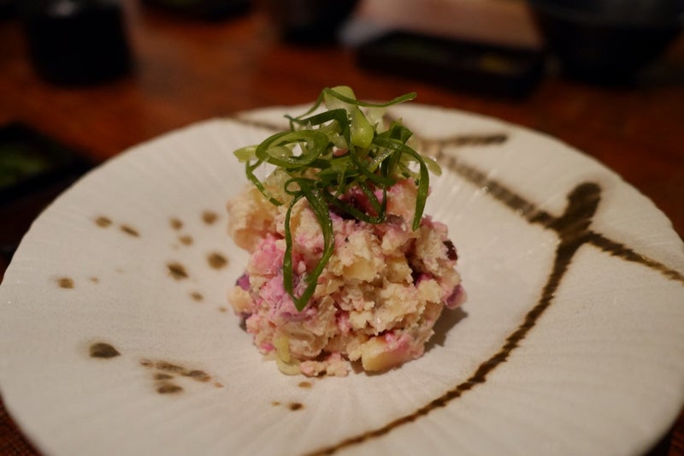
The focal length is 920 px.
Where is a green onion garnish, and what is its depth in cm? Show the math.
Position in the image: (335, 169)
Edge pixels: (285, 216), (414, 97)
Span in the image = sqrt((414 - 285)**2 + (216 - 97)**2) = 176 px
Real span ~ 5.8 cm
Distance from the camera = focal length * real span / span in the image = 920 * 5.8 / 176 = 30.3 cm
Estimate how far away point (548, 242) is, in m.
0.331
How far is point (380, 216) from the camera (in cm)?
30.0
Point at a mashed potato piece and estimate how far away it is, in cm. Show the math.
Position in the image: (349, 287)
Edge pixels: (238, 281), (462, 291)
Span in the image = sqrt((462 - 238)**2 + (291 - 281)**2) = 224 px
Real span ~ 7.4 cm
Distance from the camera = focal length * real span / span in the image = 920 * 7.4 / 224 = 30.4 cm
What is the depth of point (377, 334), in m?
0.305
